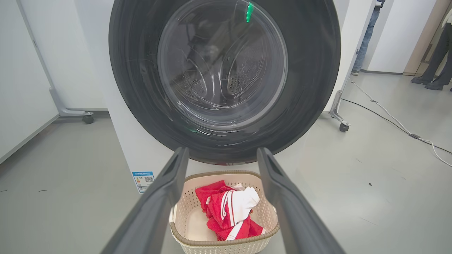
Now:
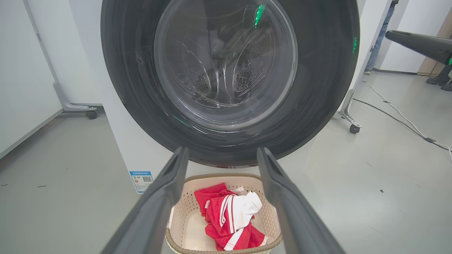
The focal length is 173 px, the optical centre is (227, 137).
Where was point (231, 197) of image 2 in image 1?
[231, 192]
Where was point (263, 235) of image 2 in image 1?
[261, 227]
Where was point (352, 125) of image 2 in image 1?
[341, 124]
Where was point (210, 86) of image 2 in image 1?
[206, 90]
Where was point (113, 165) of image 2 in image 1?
[113, 168]
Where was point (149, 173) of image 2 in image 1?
[151, 173]
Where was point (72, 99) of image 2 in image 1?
[68, 104]
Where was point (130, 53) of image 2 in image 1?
[135, 60]
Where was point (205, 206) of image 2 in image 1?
[206, 203]
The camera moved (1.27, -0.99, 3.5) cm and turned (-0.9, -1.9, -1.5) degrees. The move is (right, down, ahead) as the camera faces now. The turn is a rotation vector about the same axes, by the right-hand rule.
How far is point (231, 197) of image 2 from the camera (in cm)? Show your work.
Same point in image 1: (231, 192)
Lens distortion: small
Without the rotation = (231, 192) rotated by (0.9, 1.9, 1.5) degrees = (235, 189)
Shift in y = 189 - 197 = -8 px, too small to triangulate
Estimated depth ~ 48.3 cm
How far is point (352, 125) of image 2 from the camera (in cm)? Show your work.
Same point in image 1: (341, 124)
Lens distortion: small
Without the rotation = (341, 124) rotated by (0.9, 1.9, 1.5) degrees = (350, 124)
Shift in x = 350 - 352 = -2 px, too small to triangulate
Estimated depth ~ 111.1 cm
